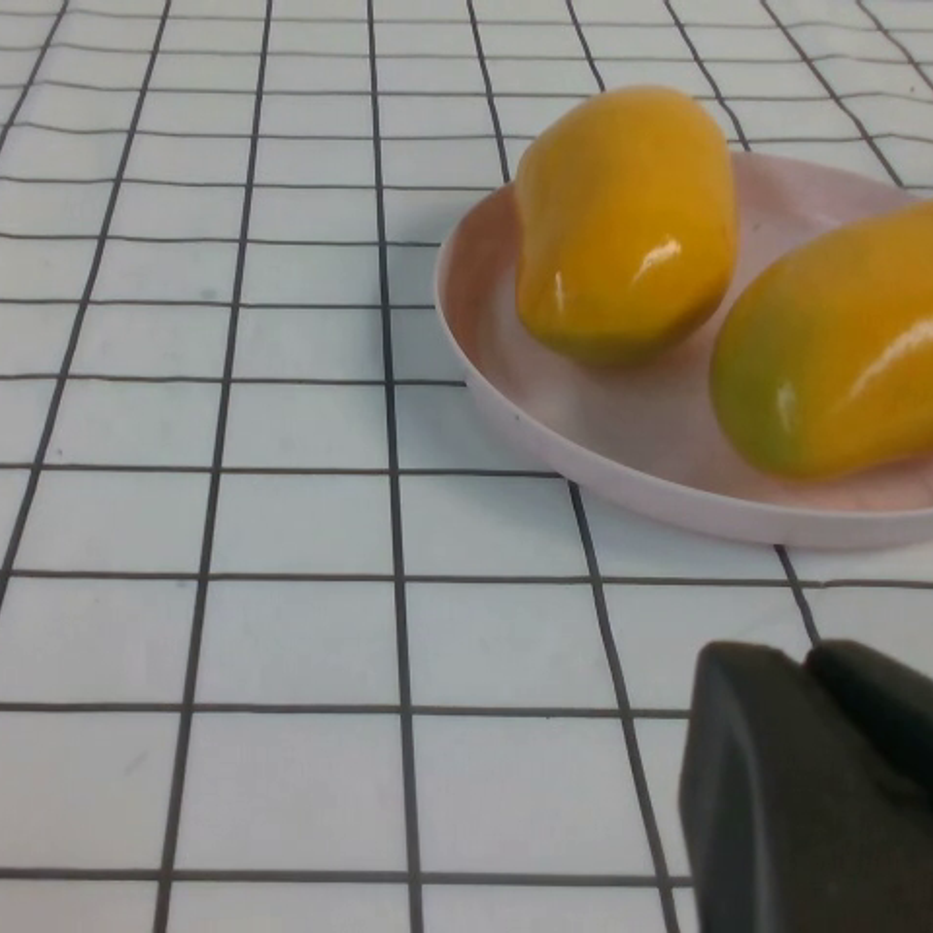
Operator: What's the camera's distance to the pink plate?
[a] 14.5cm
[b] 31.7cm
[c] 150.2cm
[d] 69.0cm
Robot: [b]
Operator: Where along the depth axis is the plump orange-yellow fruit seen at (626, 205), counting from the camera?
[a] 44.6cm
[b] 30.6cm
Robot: [b]
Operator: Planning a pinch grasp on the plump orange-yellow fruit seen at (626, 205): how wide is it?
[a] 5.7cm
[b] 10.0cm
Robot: [a]
